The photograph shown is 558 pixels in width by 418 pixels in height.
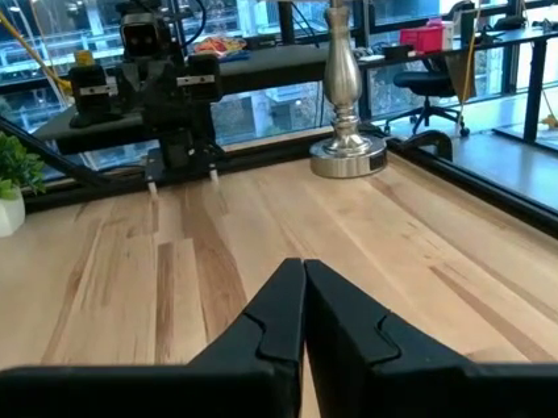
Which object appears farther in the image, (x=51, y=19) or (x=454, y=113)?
(x=454, y=113)

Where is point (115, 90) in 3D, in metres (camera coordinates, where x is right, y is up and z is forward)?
(-0.210, 0.153, 0.541)

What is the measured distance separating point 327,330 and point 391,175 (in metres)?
0.612

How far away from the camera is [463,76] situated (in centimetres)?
285.9

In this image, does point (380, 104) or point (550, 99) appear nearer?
point (380, 104)

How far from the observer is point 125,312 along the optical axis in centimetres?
41.8

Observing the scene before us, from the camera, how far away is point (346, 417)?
7.1 cm

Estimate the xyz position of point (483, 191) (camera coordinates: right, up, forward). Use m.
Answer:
(0.264, 0.023, 0.559)

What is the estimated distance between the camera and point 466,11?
8.415 feet

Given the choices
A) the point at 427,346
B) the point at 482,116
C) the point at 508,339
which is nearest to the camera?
the point at 427,346

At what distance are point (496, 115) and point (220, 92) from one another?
153.56 inches

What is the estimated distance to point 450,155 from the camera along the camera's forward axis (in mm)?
717

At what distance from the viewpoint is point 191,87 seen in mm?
572

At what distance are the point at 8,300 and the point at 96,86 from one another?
10.77 inches

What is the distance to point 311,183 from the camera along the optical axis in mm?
669

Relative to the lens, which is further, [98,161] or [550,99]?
[550,99]

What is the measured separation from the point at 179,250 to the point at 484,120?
3824 millimetres

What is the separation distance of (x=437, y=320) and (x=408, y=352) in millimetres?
326

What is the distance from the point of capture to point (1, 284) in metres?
0.492

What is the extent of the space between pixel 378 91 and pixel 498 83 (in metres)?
1.415

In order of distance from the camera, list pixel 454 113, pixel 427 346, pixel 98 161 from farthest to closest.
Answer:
pixel 454 113 > pixel 98 161 > pixel 427 346

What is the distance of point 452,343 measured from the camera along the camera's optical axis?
1.096 feet

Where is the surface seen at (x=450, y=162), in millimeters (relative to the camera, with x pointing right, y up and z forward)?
(259, 71, 655)
